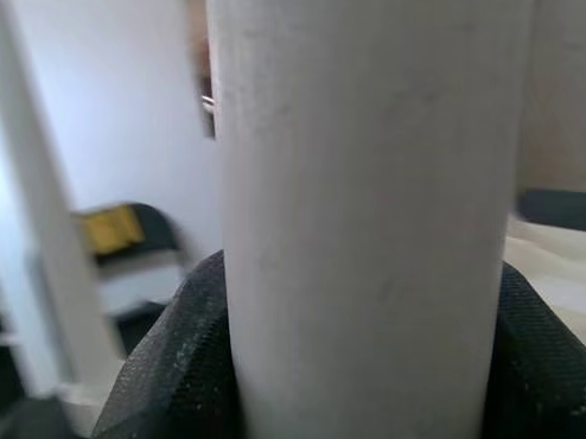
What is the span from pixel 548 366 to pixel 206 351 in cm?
4.1

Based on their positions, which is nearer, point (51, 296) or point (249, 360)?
point (249, 360)

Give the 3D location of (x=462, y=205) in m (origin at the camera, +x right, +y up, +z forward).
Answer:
(0.019, 0.002, 0.053)

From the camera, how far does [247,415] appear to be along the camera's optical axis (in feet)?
0.204

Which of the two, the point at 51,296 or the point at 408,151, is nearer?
the point at 408,151

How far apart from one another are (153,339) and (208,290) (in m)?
0.010

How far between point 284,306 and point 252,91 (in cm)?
2.5

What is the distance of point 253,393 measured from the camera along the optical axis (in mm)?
60

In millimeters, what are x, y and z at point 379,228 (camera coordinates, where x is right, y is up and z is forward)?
(9, -1, 52)

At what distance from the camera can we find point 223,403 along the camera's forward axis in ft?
0.197

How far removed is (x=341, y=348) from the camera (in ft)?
0.177

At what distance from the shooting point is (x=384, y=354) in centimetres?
5.4

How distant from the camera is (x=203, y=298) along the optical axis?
0.068 metres

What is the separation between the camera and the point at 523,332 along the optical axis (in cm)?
6.0

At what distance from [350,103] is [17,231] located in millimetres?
417

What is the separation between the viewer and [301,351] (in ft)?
0.181

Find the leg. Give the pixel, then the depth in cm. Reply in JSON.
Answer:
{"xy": [368, 198], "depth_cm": 5.2}

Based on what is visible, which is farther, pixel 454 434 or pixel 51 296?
pixel 51 296
